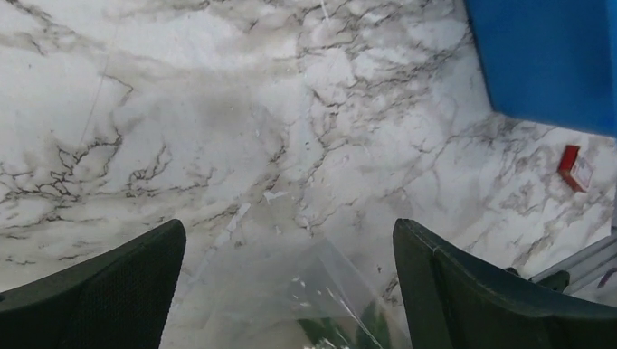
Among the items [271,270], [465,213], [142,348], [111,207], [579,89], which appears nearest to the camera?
[142,348]

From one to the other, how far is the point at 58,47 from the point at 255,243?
159mm

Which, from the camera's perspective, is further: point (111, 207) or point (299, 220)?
point (299, 220)

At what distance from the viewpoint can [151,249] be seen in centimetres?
11.6

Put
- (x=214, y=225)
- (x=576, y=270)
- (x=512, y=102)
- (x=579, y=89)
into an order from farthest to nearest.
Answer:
(x=576, y=270), (x=512, y=102), (x=579, y=89), (x=214, y=225)

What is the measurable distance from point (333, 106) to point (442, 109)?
12.4 cm

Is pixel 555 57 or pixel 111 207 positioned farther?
pixel 555 57

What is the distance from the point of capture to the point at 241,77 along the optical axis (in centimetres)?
24.4

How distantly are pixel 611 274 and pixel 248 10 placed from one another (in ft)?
2.38

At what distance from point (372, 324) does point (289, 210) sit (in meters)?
0.14

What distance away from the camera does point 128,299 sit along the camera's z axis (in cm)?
10.2

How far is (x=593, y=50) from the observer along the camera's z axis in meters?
0.28

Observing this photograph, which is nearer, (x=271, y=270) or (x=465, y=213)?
(x=271, y=270)

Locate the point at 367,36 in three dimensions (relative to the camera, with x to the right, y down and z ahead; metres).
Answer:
(0.045, -0.104, 0.295)

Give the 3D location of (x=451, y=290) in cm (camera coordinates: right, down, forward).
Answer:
(3.5, 2.9, 9.6)

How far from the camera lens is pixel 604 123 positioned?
0.30 m

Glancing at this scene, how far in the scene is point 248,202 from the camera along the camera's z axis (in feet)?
0.85

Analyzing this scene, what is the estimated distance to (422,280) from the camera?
0.397 ft

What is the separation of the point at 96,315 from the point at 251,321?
20.2 centimetres

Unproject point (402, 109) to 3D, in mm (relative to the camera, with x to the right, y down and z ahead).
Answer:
(78, -54, 327)

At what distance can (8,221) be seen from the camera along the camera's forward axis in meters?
0.19

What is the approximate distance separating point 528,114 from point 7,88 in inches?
15.34

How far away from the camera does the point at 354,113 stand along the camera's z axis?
299mm
